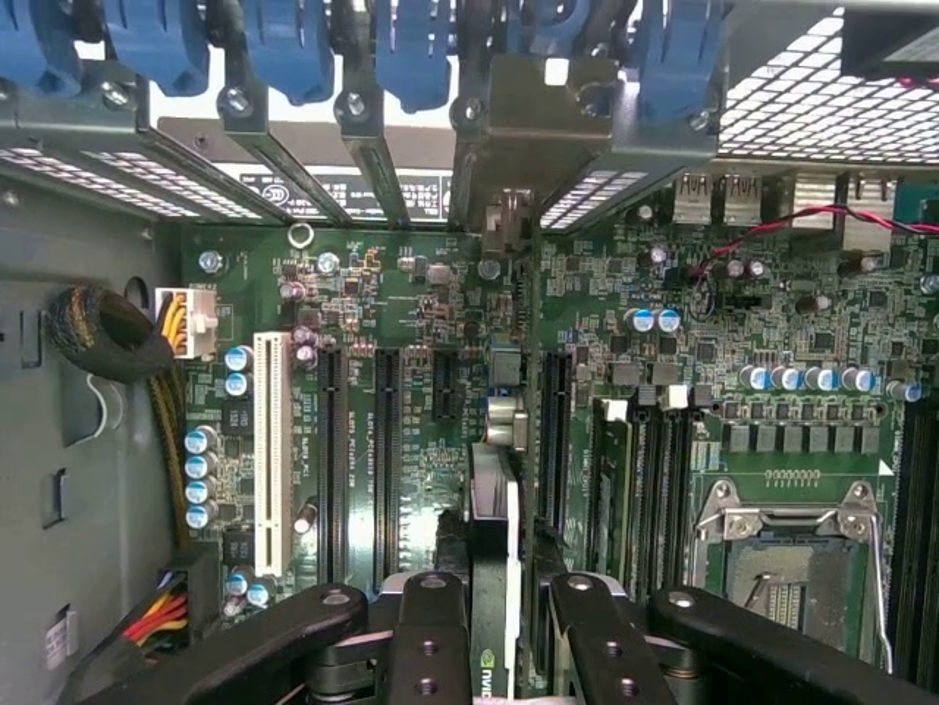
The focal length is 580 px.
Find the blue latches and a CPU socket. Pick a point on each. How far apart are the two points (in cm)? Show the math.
Blue latches: at (411, 46), depth ≈ 8.8 cm
CPU socket: at (794, 542), depth ≈ 22.4 cm
Offset in the image plane ≈ 18.1 cm
Depth offset = 22.4 − 8.8 = 13.6 cm
Straight-line distance = √(offset in the image plane² + depth offset²) = √(18.1² + 13.6²) = 22.6 cm
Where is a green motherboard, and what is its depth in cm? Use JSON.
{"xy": [367, 294], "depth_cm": 21.1}
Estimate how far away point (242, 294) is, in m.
0.21
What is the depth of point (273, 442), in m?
0.20
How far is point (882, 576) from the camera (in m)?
0.23
